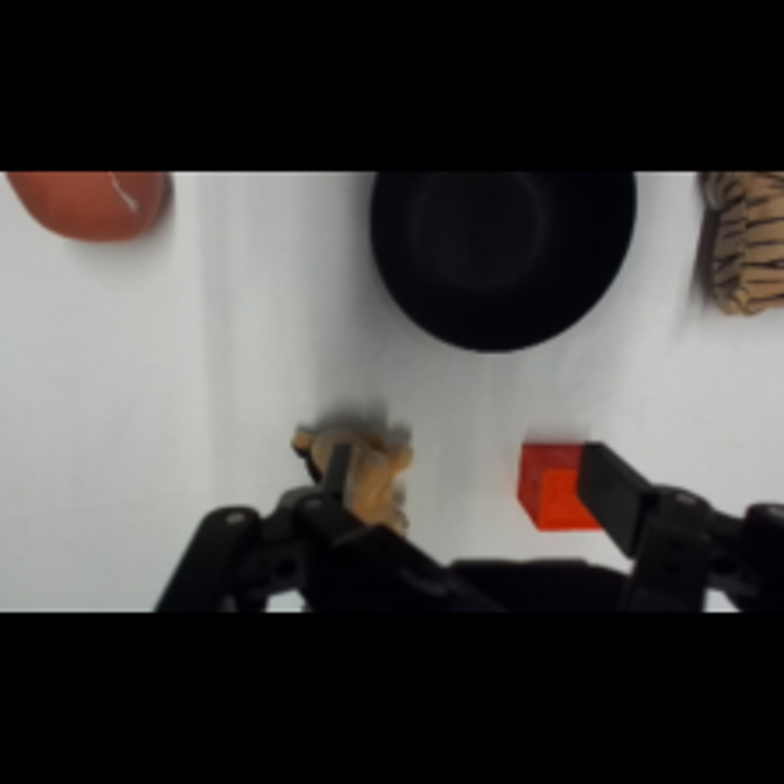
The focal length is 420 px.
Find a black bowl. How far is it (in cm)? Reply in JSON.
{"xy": [481, 260], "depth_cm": 34.4}
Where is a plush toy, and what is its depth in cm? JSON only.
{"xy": [376, 463], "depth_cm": 32.0}
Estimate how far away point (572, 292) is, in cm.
31.3
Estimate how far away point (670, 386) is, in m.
0.374
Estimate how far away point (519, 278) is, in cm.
34.5
